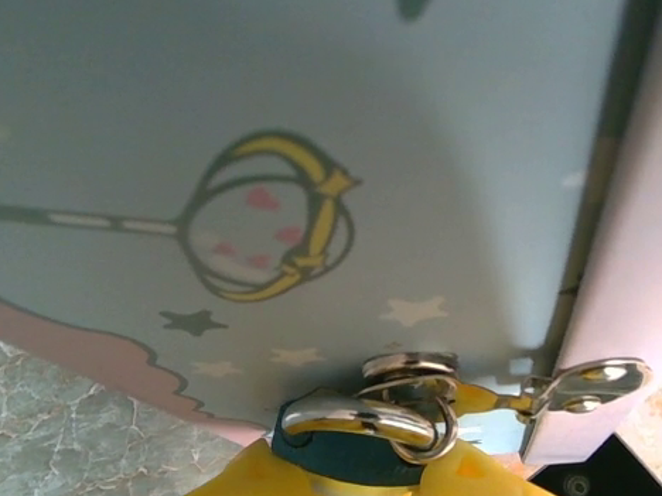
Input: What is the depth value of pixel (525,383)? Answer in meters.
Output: 0.076 m.
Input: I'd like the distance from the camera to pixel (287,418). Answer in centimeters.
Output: 7.3 cm.
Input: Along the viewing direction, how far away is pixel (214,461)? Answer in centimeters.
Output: 23.1 cm.
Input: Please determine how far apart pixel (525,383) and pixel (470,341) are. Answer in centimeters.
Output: 1.8 cm.
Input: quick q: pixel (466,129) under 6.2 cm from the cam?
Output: Yes.
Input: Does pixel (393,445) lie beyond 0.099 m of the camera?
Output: No.
